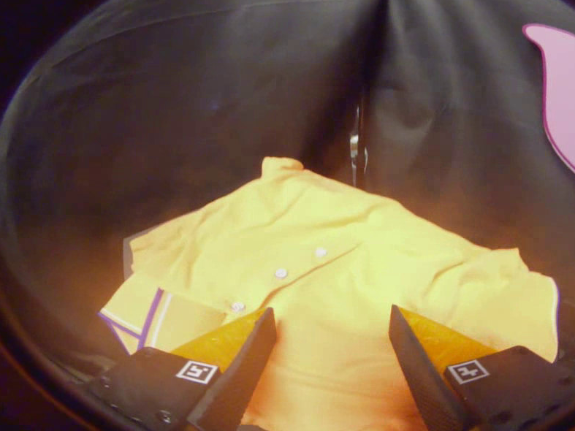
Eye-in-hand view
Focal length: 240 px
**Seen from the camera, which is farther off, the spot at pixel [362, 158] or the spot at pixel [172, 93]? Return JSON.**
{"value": "spot at pixel [362, 158]"}

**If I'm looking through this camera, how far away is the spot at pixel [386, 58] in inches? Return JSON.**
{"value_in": 15.0}

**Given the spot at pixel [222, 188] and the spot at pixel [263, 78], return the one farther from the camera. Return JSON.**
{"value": "spot at pixel [222, 188]"}

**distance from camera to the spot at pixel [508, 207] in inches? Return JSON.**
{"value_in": 11.5}

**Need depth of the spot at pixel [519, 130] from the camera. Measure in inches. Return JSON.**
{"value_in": 8.5}

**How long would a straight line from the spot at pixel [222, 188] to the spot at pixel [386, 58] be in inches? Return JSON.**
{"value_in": 20.1}

